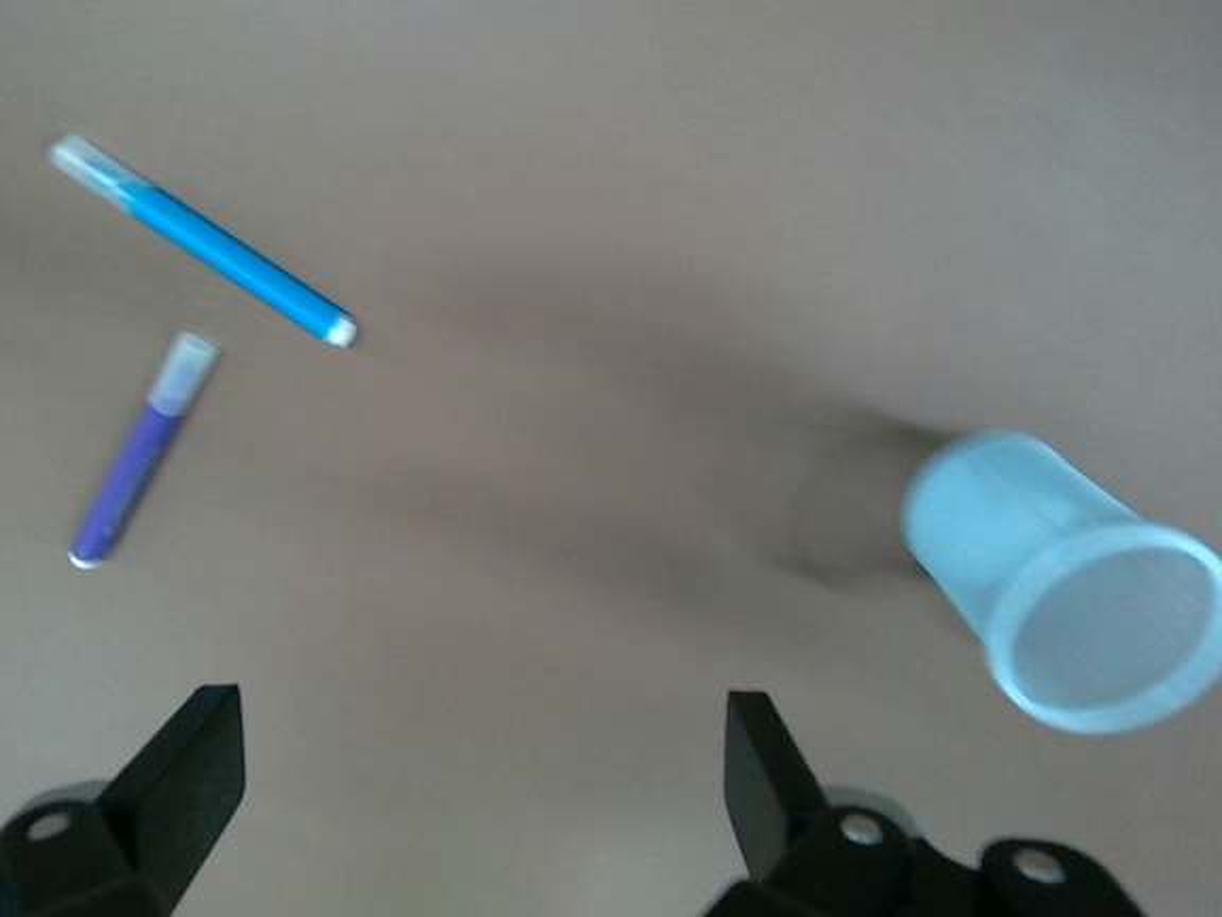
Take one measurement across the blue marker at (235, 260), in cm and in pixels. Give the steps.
Physical size ≈ 14.2 cm
Opposite edges: (56, 143), (352, 337)
Size in pixels = √((352 - 56)² + (337 - 143)²) = 354 px
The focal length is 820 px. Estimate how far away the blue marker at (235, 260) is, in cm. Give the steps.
Distance from the camera = focal length × physical size / size in pixels = 820 × 14.2 / 354 = 32.9 cm
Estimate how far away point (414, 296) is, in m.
0.357
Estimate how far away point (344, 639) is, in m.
0.422
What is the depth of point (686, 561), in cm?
40.6
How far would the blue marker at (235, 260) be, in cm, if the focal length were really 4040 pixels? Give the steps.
Distance from the camera = focal length × physical size / size in pixels = 4040 × 14.2 / 354 = 162.1 cm
